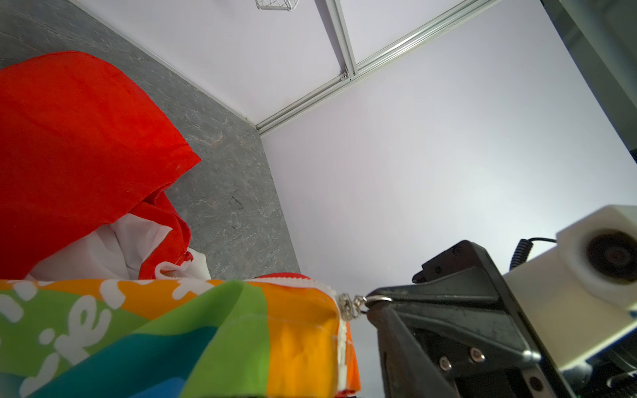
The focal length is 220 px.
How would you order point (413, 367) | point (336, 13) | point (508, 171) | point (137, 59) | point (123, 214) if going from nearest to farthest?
point (413, 367) → point (123, 214) → point (137, 59) → point (336, 13) → point (508, 171)

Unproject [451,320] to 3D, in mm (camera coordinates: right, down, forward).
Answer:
(67, 61, 117)

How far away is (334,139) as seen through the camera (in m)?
0.800

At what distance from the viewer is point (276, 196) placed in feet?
2.507

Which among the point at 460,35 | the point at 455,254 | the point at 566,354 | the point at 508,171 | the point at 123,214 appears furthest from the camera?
the point at 460,35

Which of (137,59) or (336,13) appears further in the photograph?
(336,13)

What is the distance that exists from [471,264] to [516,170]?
66.7 centimetres

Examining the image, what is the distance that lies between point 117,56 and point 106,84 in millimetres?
143

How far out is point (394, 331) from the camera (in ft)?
0.258

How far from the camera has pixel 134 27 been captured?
43.2 centimetres

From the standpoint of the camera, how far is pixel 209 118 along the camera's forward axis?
56.6 centimetres

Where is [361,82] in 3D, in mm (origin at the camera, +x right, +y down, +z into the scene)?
(137, -378, 793)

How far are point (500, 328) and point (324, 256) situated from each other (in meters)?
0.658

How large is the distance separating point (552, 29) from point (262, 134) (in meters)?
0.952

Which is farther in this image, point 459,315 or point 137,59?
point 137,59

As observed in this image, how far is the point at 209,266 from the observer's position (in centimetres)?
40.1

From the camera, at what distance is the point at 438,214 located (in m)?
0.684

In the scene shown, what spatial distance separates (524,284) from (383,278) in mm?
598

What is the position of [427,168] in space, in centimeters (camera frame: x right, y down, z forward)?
(33.2, -8.2, 70.6)

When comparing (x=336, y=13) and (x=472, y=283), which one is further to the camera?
(x=336, y=13)

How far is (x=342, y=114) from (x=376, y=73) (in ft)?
0.563

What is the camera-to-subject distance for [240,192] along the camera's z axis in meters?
0.575

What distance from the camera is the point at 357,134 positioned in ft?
2.554
